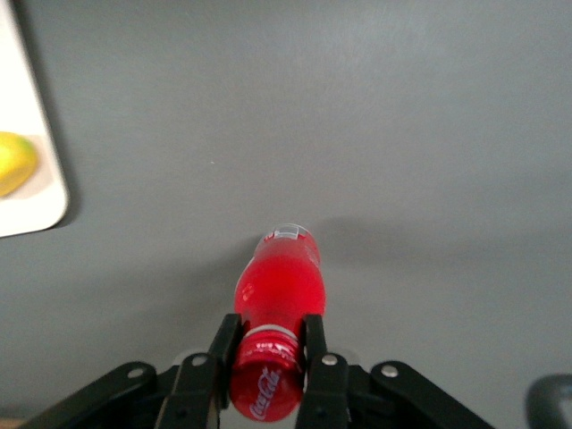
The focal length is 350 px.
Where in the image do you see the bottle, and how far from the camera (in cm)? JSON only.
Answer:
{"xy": [279, 286], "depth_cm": 17.3}

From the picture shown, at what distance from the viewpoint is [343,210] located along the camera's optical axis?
14.66 inches

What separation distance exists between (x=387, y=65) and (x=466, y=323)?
1.001ft

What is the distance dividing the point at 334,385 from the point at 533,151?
1.281ft

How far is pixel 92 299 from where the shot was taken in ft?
1.23

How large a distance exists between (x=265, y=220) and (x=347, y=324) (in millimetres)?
153

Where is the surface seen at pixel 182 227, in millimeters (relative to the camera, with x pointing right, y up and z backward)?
(-114, -13, -367)

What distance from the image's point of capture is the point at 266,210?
368mm

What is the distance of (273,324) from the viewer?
0.454 ft

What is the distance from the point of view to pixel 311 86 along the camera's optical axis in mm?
349

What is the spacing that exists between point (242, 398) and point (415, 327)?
1.087 feet

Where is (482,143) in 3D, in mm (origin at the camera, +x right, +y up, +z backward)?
(206, 77, -367)

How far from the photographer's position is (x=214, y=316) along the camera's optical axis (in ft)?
1.26

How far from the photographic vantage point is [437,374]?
1.344 feet

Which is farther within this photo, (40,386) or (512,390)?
(512,390)

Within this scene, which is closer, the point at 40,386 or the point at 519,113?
the point at 519,113

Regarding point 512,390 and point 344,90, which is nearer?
point 344,90

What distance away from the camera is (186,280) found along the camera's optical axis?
0.38 meters
